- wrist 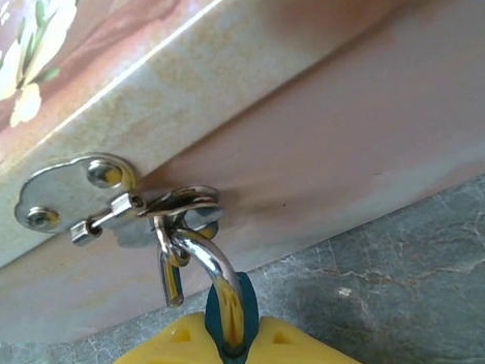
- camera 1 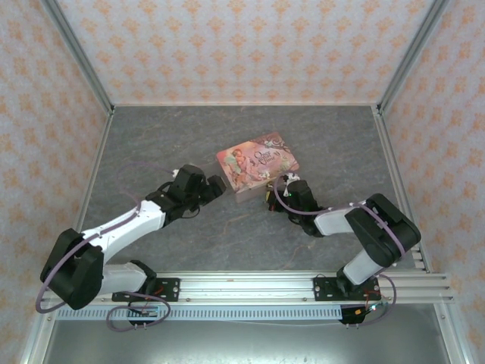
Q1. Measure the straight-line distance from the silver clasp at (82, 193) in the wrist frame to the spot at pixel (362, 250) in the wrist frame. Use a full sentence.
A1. The direct distance between the silver clasp at (82, 193) in the wrist frame and the spot at pixel (362, 250) in the wrist frame works out to 7.7 cm.

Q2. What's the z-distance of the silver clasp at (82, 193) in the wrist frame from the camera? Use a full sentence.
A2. The range from the camera to the silver clasp at (82, 193) in the wrist frame is 6.5 cm.

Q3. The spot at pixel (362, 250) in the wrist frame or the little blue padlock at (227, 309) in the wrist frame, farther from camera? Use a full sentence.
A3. In terms of distance to the camera, between the spot at pixel (362, 250) in the wrist frame and the little blue padlock at (227, 309) in the wrist frame the larger belongs to the spot at pixel (362, 250) in the wrist frame.

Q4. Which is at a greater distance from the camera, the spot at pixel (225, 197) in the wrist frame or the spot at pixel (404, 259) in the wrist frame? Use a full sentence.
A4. Of the spot at pixel (225, 197) in the wrist frame and the spot at pixel (404, 259) in the wrist frame, the more distant from the viewpoint is the spot at pixel (404, 259) in the wrist frame.

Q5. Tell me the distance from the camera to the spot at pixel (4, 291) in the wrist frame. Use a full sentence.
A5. The range from the camera to the spot at pixel (4, 291) in the wrist frame is 9.9 cm.

